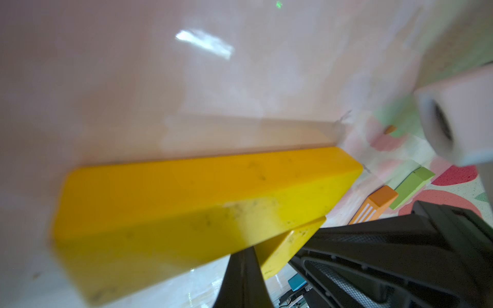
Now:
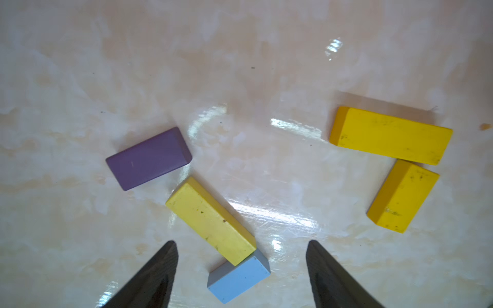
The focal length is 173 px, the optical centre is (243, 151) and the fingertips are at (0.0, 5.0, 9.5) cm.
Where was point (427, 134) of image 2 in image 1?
[324, 191]
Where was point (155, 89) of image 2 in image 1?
out of view
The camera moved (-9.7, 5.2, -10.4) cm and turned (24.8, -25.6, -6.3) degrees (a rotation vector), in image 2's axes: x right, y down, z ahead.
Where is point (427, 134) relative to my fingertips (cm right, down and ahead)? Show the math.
In image 1: (324, 191)
Lens distortion: small
Without the rotation = (324, 191) rotated by (-24.8, 25.6, 6.3) degrees = (500, 365)
Disparity in y = 365 - 134 = 231 px
Pixels from centre = 365 - 151 = 214 px
Depth = (focal length × move down - pixels from centre × move ahead) / disparity = (173 × 5.2 - 214 × (-10.4)) / 231 = (899.6 - (-2225.6)) / 231 = 3125.2 / 231 = 13.5 cm
Right of the camera = (x - centre x) × depth / focal length = (427 - 243) × 13.5 / 173 = 14.4 cm
Down from the camera = (y - centre y) × depth / focal length = (134 - 151) × 13.5 / 173 = -1.3 cm
From the fingertips = (right, down, depth) - fingertips = (14.4, -1.3, 13.5) - (0.0, 5.0, 9.5) = (14.4, -6.3, 4.0) cm
Would closing now pinch that exact spot? no
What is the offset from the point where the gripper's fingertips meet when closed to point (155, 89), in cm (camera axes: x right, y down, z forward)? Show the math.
In image 1: out of view, so can't triangulate
Depth by eye ≈ 13.8 cm
Right of the camera ≈ -7.0 cm
Down from the camera ≈ -4.6 cm
From the fingertips = (right, down, depth) - fingertips = (-7.0, -4.6, 13.8) - (0.0, 5.0, 9.5) = (-7.0, -9.6, 4.3) cm
Would closing now pinch that exact spot? no
